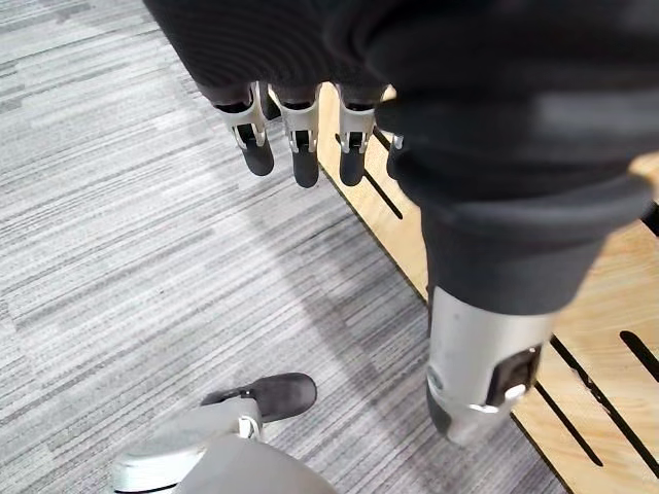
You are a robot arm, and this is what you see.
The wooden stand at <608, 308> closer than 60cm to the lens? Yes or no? Yes.
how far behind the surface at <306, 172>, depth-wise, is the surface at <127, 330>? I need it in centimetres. 38.4
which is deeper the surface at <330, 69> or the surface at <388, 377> surface at <388, 377>
